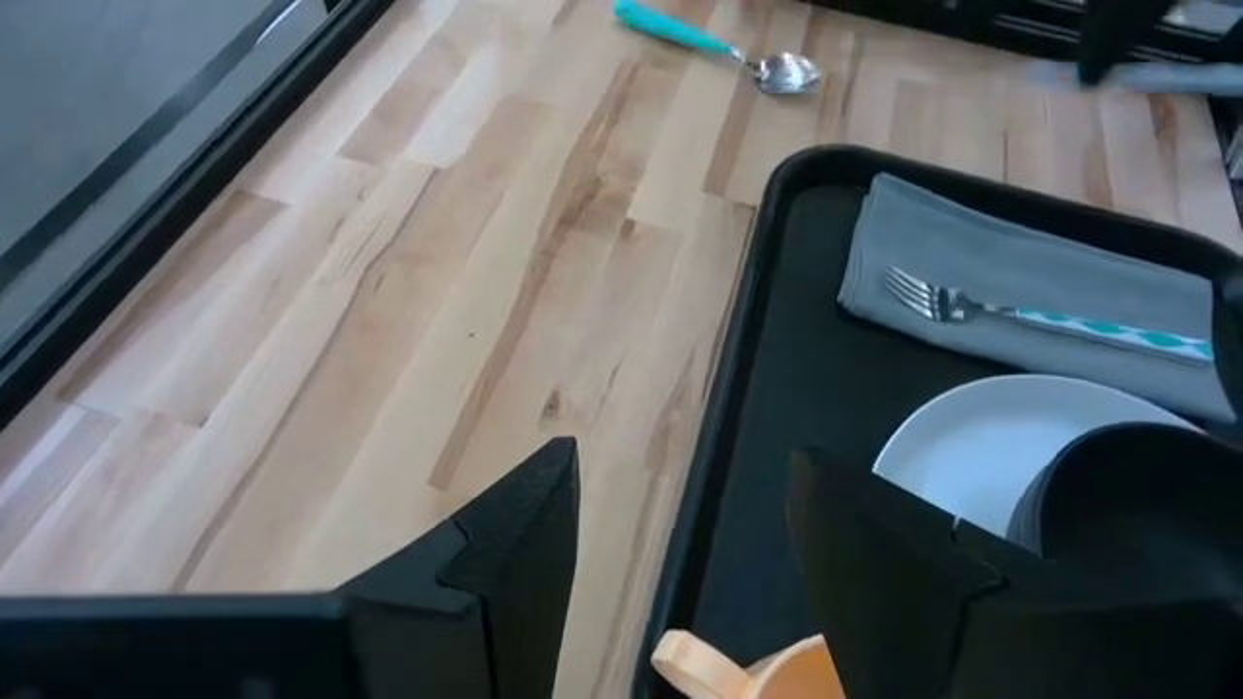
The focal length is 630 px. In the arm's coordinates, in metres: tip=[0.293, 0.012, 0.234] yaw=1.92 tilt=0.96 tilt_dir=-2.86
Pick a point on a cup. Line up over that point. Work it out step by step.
Cup: at (797, 672)
Spot straight below the gripper: (608, 672)
Offset right in the image ~ 0.064 m
Offset up in the image ~ -0.013 m
Image right, in the arm's axes = (cos(yaw), sin(yaw)) = (cos(1.92), sin(1.92)) = (-0.342, 0.940)
Image up, in the arm's axes = (-sin(yaw), cos(yaw)) = (-0.940, -0.342)
Move = offset right * image right + offset up * image up = 0.064 * (-0.342, 0.940) + (-0.013) * (-0.940, -0.342) = (-0.010, 0.065) m
New position = tip + move = (0.293, 0.012) + (-0.010, 0.065) = (0.283, 0.077) m
Distance to move = sqrt((-0.010)**2 + 0.065**2) = 0.066 m
Lined up to begin with (within 0.02 m)? 0.066 >= 0.02, so no
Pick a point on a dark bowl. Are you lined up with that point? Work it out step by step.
Dark bowl: at (1129, 511)
Spot straight below the gripper: (608, 672)
Offset right in the image ~ 0.272 m
Offset up in the image ~ 0.072 m
Image right, in the arm's axes = (cos(yaw), sin(yaw)) = (cos(1.92), sin(1.92)) = (-0.342, 0.940)
Image up, in the arm's axes = (-sin(yaw), cos(yaw)) = (-0.940, -0.342)
Move = offset right * image right + offset up * image up = 0.272 * (-0.342, 0.940) + 0.072 * (-0.940, -0.342) = (-0.161, 0.231) m
New position = tip + move = (0.293, 0.012) + (-0.161, 0.231) = (0.132, 0.243) m
Distance to move = sqrt((-0.161)**2 + 0.231**2) = 0.282 m
Lined up (within 0.02 m)? 0.282 >= 0.02, so no
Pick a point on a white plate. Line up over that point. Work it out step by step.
White plate: at (968, 449)
Spot straight below the gripper: (608, 672)
Offset right in the image ~ 0.206 m
Offset up in the image ~ 0.116 m
Image right, in the arm's axes = (cos(yaw), sin(yaw)) = (cos(1.92), sin(1.92)) = (-0.342, 0.940)
Image up, in the arm's axes = (-sin(yaw), cos(yaw)) = (-0.940, -0.342)
Move = offset right * image right + offset up * image up = 0.206 * (-0.342, 0.940) + 0.116 * (-0.940, -0.342) = (-0.179, 0.154) m
New position = tip + move = (0.293, 0.012) + (-0.179, 0.154) = (0.114, 0.166) m
Distance to move = sqrt((-0.179)**2 + 0.154**2) = 0.236 m
Lined up to begin with (within 0.02 m)? 0.236 >= 0.02, so no
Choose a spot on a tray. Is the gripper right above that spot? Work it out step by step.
Tray: at (822, 381)
Spot straight below the gripper: (608, 672)
Offset right in the image ~ 0.131 m
Offset up in the image ~ 0.164 m
Image right, in the arm's axes = (cos(yaw), sin(yaw)) = (cos(1.92), sin(1.92)) = (-0.342, 0.940)
Image up, in the arm's axes = (-sin(yaw), cos(yaw)) = (-0.940, -0.342)
Move = offset right * image right + offset up * image up = 0.131 * (-0.342, 0.940) + 0.164 * (-0.940, -0.342) = (-0.199, 0.067) m
New position = tip + move = (0.293, 0.012) + (-0.199, 0.067) = (0.094, 0.079) m
Distance to move = sqrt((-0.199)**2 + 0.067**2) = 0.210 m
Lined up (within 0.02 m)? 0.210 >= 0.02, so no
